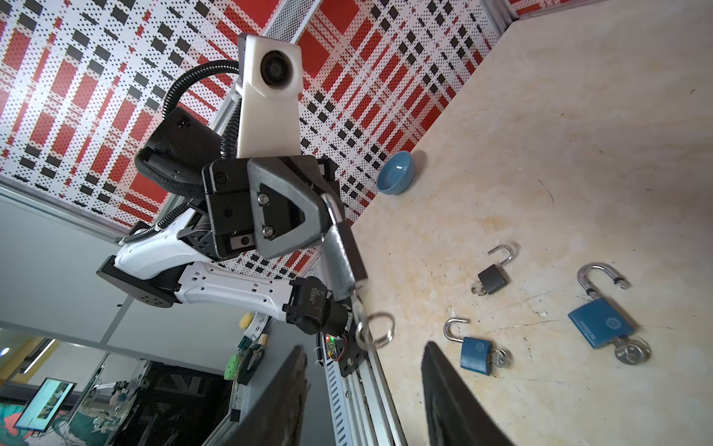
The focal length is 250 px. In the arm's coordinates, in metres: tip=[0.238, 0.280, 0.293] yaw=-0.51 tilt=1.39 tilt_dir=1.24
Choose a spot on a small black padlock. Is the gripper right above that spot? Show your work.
Small black padlock: at (491, 277)
Going straight down, the gripper lands: below the image
Gap right in the image ≈ -0.003 m
Gap up in the image ≈ 0.175 m
Image right, in the arm's axes = (cos(yaw), sin(yaw)) = (cos(-0.51), sin(-0.51)) = (0.873, -0.488)
Image up, in the arm's axes = (-sin(yaw), cos(yaw)) = (0.488, 0.873)
Move = gap right · image right + gap up · image up = -0.003 · (0.873, -0.488) + 0.175 · (0.488, 0.873) = (0.083, 0.154) m
Goal = tip + move = (0.238, 0.280) + (0.083, 0.154) = (0.321, 0.434) m
Distance to move = √(0.083² + 0.154²) = 0.175 m
Lined up (within 0.02 m)? 0.175 ≥ 0.02, so no
